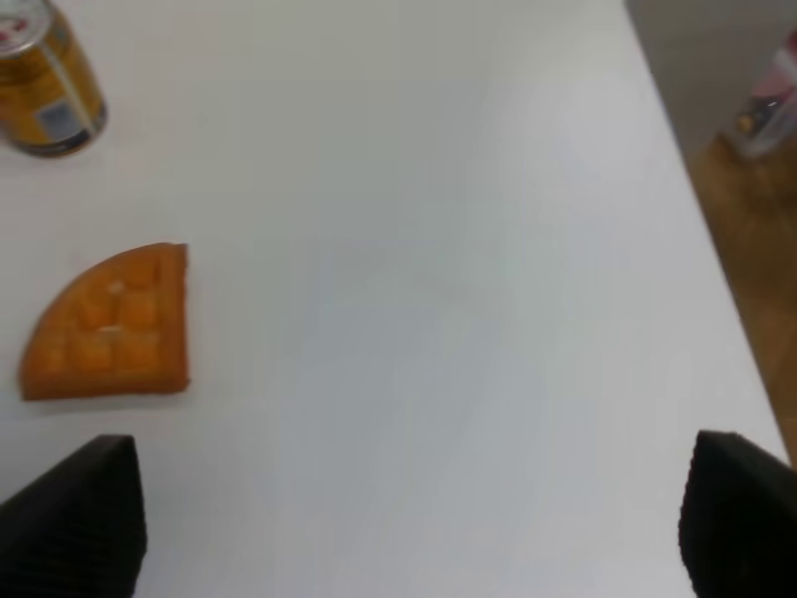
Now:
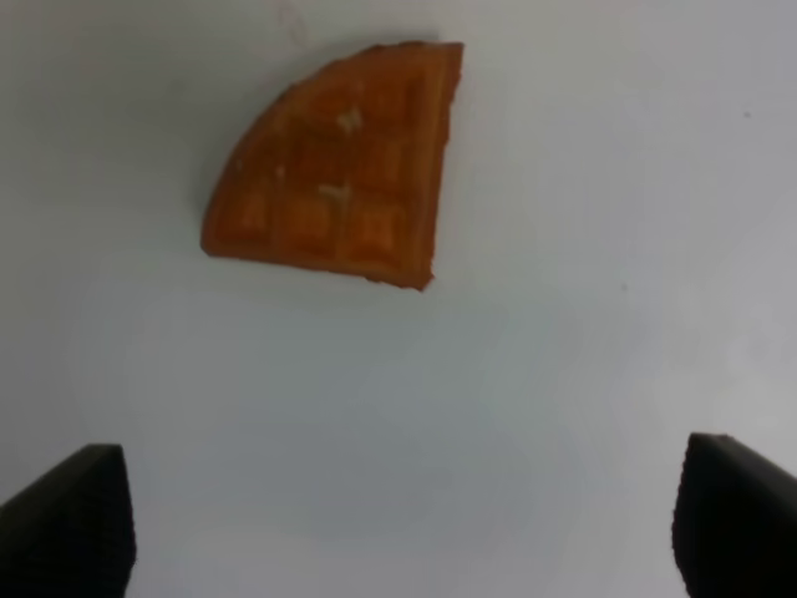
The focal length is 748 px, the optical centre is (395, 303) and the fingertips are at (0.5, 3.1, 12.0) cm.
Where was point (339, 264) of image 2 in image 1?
[119, 374]
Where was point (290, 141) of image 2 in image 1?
[77, 304]
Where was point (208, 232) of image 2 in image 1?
[23, 374]
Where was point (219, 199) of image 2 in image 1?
[33, 351]
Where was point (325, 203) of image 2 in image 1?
[105, 338]
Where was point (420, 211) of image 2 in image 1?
[172, 334]
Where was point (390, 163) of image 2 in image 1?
[148, 308]
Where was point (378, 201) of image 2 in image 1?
[142, 331]
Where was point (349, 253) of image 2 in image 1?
[125, 365]
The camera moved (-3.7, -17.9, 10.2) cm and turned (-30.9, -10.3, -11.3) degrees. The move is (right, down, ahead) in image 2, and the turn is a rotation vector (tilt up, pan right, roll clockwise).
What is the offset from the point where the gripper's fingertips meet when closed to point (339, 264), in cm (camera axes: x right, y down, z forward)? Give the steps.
Match in image 1: (119, 374)
Lens distortion: small
With the camera's turn undone = (119, 374) rotated by (30.9, 10.3, 11.3) degrees = (276, -93)
Disparity in y = -93 − 264 = -357 px
Pixels from centre = -93 − 303 = -396 px
Depth = (focal length × move down − pixels from centre × move ahead) ÷ disparity = (748 × (-17.9) − (-396) × 10.2) ÷ (-357) = (-13389.2 − (-4039.2)) ÷ (-357) = -9350 ÷ (-357) = 26.2 cm
Right of the camera = (x − centre x) × depth ÷ focal length = (339 − 395) × 26.2 ÷ 748 = -2.0 cm
Down from the camera = (y − centre y) × depth ÷ focal length = (264 − 303) × 26.2 ÷ 748 = -1.4 cm
From the fingertips = (right, down, depth) − fingertips = (-2.0, -1.4, 26.2) − (0.5, 3.1, 12.0) = (-2.5, -4.5, 14.2) cm
Between the fingers? no
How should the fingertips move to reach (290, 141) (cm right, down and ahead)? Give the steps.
Match in image 1: (77, 304)
Lens distortion: small
With the camera's turn undone = (77, 304) rotated by (30.9, 10.3, 11.3) degrees = (236, -189)
Disparity in y = -189 − 141 = -330 px
Pixels from centre = -189 − 303 = -492 px
Depth = (focal length × move down − pixels from centre × move ahead) ÷ disparity = (748 × (-17.9) − (-492) × 10.2) ÷ (-330) = (-13389.2 − (-5018.4)) ÷ (-330) = -8370.8 ÷ (-330) = 25.4 cm
Right of the camera = (x − centre x) × depth ÷ focal length = (290 − 395) × 25.4 ÷ 748 = -3.6 cm
Down from the camera = (y − centre y) × depth ÷ focal length = (141 − 303) × 25.4 ÷ 748 = -5.5 cm
From the fingertips = (right, down, depth) − fingertips = (-3.6, -5.5, 25.4) − (0.5, 3.1, 12.0) = (-4.1, -8.6, 13.4) cm
Between the fingers? no
